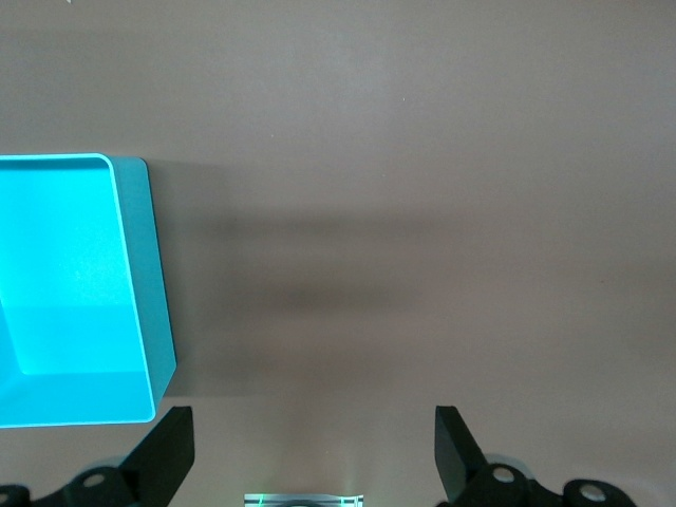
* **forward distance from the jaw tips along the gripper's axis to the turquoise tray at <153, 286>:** 346 mm
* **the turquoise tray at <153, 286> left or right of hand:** left
